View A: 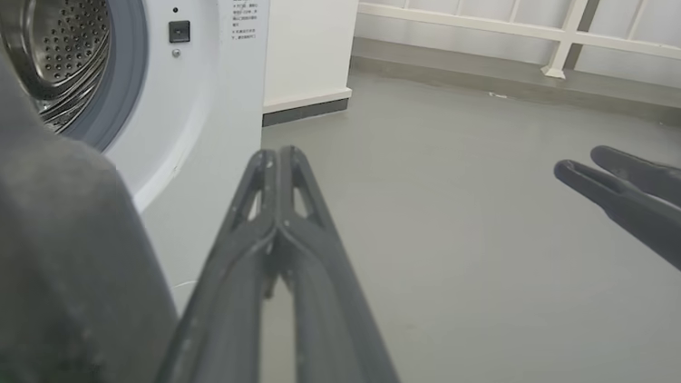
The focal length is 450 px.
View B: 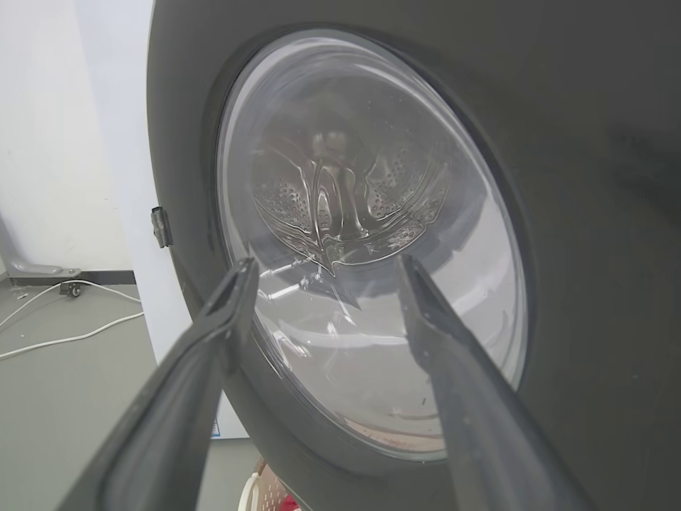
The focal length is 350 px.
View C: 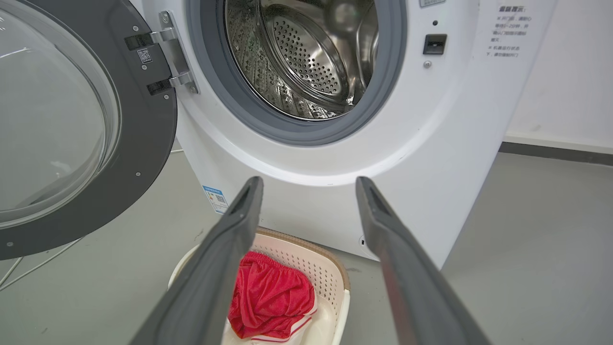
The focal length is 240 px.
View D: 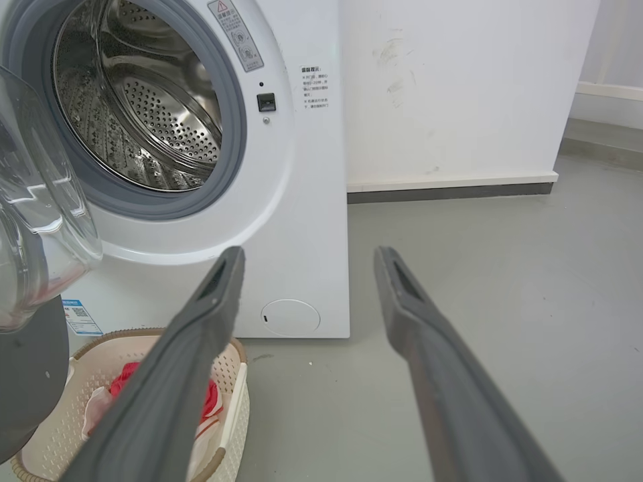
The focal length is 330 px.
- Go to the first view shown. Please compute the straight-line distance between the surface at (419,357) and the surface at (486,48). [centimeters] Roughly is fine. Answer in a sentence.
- The estimated distance from the surface at (486,48) to the surface at (419,357) is 150 centimeters.
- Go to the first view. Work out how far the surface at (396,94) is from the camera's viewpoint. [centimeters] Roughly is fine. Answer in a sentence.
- Relative to the camera, the surface at (396,94) sits at a depth of 164 centimeters.
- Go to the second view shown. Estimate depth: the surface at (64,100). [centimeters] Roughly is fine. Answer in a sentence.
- The surface at (64,100) lies at roughly 86 centimeters from the camera.
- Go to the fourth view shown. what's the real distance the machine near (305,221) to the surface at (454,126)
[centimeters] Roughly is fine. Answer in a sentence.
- The direct distance between the machine near (305,221) and the surface at (454,126) works out to 72 centimeters.
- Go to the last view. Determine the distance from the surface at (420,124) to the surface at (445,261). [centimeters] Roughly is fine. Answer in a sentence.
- As the crow flies, the surface at (420,124) to the surface at (445,261) is 42 centimeters.
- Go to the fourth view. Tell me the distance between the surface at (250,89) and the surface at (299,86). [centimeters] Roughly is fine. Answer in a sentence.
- Between the surface at (250,89) and the surface at (299,86), the distance is 7 centimeters.
